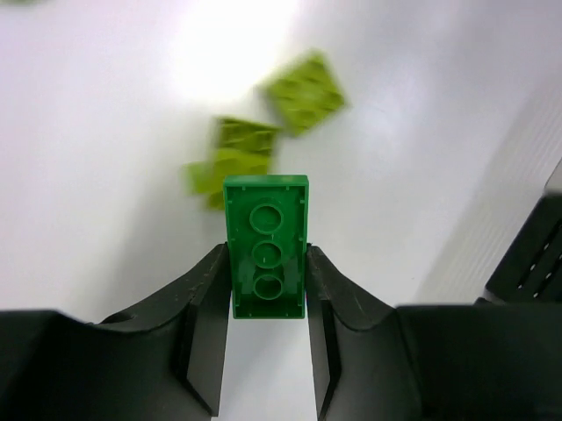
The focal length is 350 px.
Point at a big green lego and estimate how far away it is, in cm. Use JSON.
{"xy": [266, 205], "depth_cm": 12.4}
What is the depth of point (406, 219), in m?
0.215
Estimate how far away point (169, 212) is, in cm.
18.7
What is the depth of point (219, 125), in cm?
16.7
